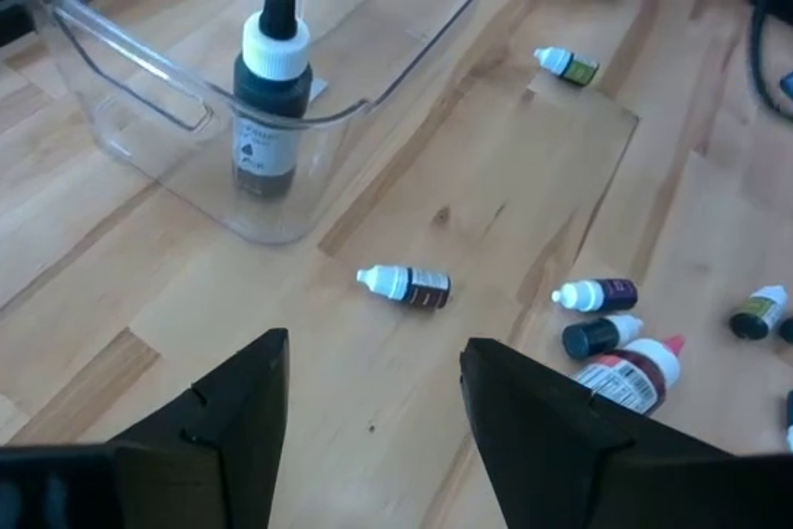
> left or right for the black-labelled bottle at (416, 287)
right
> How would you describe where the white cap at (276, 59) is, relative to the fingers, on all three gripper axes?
35 mm left, 70 mm up, 113 mm forward
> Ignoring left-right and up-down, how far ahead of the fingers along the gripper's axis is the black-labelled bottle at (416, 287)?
133 mm
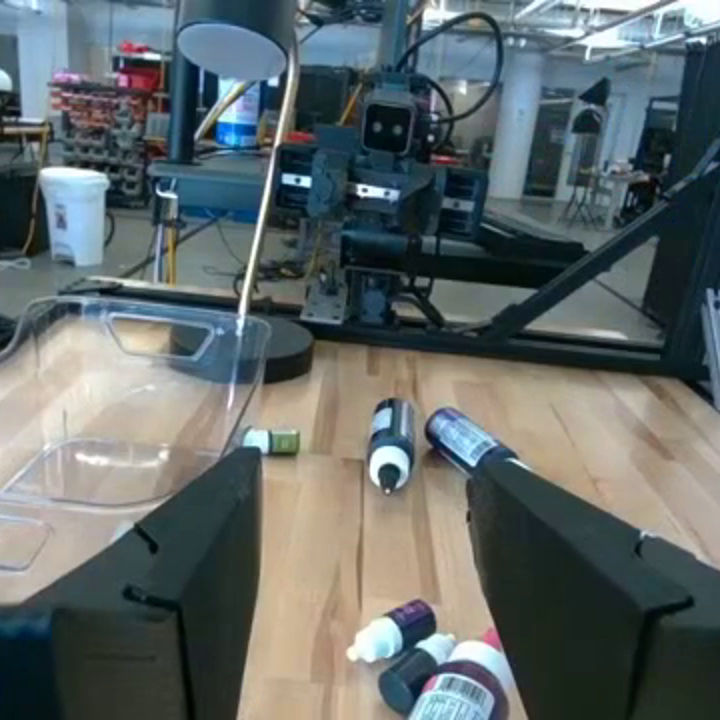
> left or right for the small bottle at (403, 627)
right
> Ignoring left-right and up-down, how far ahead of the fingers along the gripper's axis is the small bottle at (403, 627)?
153 mm
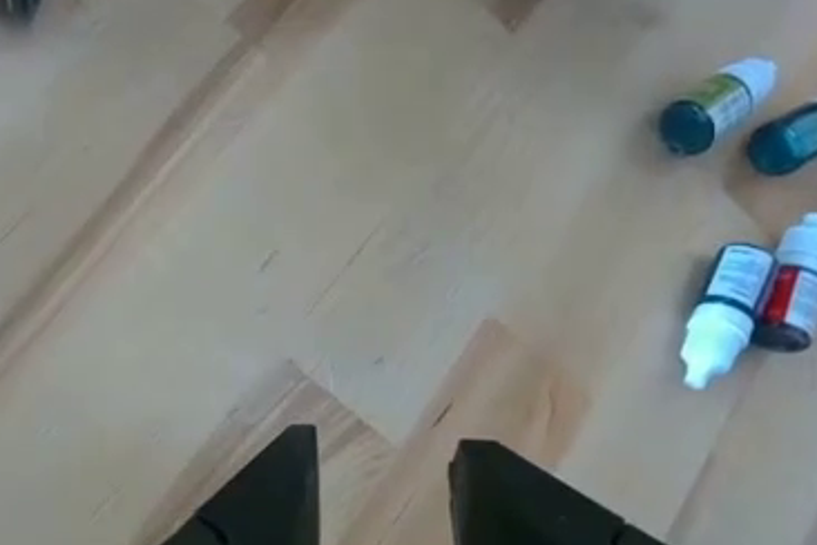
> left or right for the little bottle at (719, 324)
right
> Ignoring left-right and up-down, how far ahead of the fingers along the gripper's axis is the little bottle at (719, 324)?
110 mm
